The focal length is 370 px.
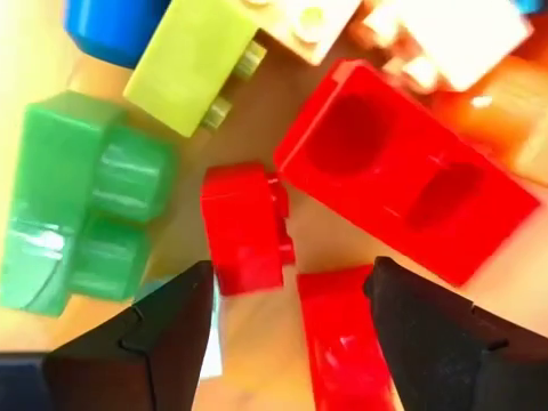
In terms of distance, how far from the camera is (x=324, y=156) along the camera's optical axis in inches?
3.59

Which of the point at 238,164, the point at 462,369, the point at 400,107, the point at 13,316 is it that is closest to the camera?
the point at 462,369

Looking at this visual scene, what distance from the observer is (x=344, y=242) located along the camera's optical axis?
143mm

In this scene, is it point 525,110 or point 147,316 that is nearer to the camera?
point 147,316

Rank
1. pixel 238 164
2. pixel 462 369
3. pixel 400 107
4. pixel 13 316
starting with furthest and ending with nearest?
pixel 13 316 → pixel 238 164 → pixel 400 107 → pixel 462 369

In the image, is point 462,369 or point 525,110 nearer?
point 462,369

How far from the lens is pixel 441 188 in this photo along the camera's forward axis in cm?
10.1

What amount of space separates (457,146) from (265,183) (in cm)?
5.0

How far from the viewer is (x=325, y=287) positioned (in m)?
0.14

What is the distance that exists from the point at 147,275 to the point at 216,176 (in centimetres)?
5.4

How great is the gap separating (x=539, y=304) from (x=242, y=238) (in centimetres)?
13.8

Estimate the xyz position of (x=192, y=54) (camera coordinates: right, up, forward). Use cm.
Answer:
(-1.9, 3.5, 8.6)

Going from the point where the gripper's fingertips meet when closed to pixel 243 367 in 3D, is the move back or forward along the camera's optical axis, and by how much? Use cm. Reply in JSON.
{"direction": "forward", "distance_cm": 5.4}

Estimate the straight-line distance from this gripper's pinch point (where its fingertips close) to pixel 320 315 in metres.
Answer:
0.03

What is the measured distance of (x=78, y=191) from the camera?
0.10 meters

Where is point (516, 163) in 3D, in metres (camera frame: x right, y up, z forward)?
(0.067, 0.011, 0.104)

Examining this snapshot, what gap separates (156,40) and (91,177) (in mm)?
40

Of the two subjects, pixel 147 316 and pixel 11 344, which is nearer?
pixel 147 316

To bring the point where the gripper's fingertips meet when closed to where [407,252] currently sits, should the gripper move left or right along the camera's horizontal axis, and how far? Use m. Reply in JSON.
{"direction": "right", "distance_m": 0.031}

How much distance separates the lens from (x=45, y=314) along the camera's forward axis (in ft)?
0.36

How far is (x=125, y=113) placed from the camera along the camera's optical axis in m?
0.12

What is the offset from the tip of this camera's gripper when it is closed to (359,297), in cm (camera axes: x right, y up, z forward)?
(2.4, -1.2, 2.0)

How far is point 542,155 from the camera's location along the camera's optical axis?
102mm

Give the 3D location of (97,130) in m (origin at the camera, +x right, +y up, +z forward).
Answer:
(-0.045, 0.019, 0.093)

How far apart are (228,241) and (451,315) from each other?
0.06m

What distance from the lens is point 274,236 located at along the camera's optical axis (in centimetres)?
10.5
